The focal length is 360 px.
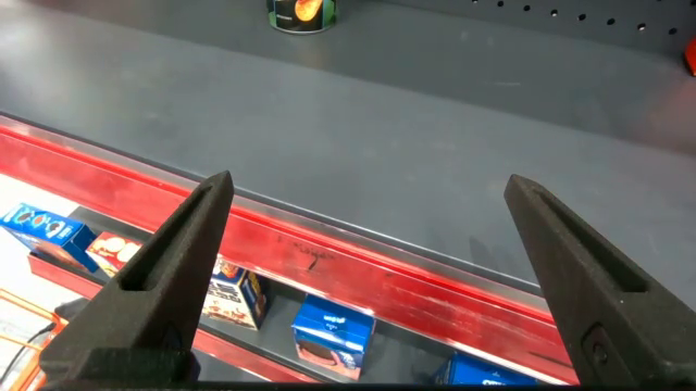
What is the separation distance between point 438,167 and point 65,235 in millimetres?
608

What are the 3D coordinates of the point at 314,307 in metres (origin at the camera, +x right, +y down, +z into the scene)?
(-0.037, 0.137, 0.436)

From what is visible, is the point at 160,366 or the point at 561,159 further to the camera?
the point at 561,159

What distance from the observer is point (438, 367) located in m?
0.48

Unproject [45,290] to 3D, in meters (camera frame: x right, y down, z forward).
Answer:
(-0.862, 0.272, 1.023)

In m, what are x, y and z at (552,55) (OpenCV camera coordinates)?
(0.174, -0.118, 0.297)

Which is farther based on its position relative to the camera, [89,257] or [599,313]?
[89,257]

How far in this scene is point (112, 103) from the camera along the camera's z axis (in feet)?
0.86

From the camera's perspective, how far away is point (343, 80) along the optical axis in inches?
11.02

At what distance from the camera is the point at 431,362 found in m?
0.51

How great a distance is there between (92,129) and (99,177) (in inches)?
1.36

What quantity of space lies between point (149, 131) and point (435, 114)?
0.20 m

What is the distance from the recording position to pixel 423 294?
0.605ft

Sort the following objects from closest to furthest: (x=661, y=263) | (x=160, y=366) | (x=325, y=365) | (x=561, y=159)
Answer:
(x=160, y=366) < (x=661, y=263) < (x=561, y=159) < (x=325, y=365)

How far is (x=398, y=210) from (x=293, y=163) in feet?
0.24

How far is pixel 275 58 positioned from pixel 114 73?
0.425 feet

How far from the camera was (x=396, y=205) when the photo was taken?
0.667 feet

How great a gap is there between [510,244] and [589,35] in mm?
245

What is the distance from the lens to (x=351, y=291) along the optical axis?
0.657 feet

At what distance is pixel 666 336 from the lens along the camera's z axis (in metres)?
0.07

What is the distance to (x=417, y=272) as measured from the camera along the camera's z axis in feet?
0.59

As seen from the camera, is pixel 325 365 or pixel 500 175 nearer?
pixel 500 175

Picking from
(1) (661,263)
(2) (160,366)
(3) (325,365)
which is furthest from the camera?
(3) (325,365)
